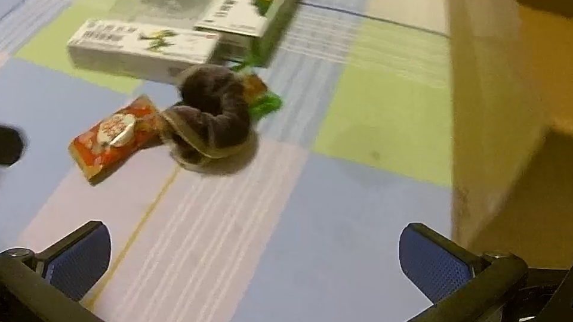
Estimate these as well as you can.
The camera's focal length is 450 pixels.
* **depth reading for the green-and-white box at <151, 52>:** 34 centimeters
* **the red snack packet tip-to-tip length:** 7 centimeters
